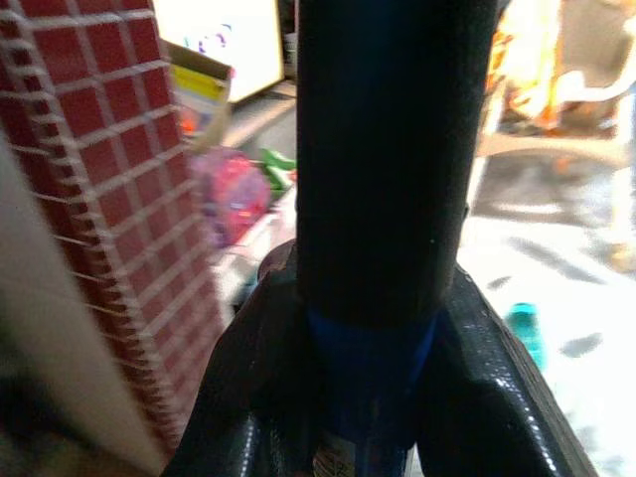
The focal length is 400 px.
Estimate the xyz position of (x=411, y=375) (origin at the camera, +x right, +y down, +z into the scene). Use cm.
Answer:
(1.5, 2.3, 6.4)

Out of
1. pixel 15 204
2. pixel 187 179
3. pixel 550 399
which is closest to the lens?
pixel 550 399

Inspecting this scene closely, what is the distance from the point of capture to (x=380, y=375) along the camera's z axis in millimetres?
62

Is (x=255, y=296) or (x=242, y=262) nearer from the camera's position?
(x=255, y=296)

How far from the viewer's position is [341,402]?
0.066 m

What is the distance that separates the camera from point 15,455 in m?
0.819

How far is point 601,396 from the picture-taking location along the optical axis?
94.9cm

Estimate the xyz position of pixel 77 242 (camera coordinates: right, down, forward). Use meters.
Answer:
(-0.256, 0.011, 0.421)

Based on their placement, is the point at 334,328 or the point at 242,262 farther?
the point at 242,262

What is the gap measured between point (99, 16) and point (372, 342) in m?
0.452

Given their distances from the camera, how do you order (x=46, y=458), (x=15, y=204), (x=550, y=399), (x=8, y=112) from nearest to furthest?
(x=550, y=399), (x=8, y=112), (x=15, y=204), (x=46, y=458)

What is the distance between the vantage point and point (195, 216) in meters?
0.590

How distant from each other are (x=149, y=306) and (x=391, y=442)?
52.3 cm

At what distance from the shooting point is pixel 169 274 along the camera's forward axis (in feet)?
1.832

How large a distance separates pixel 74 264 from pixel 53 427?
0.681 m

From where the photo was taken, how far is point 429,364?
64 mm

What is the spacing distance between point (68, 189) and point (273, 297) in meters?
0.405

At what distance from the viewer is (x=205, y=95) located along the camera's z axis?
3.205 ft

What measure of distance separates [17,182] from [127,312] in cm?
18.8

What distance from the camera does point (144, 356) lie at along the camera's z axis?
1.780 feet

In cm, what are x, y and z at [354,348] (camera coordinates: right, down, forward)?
(0.5, 1.7, 6.0)

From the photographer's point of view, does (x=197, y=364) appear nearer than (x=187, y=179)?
No
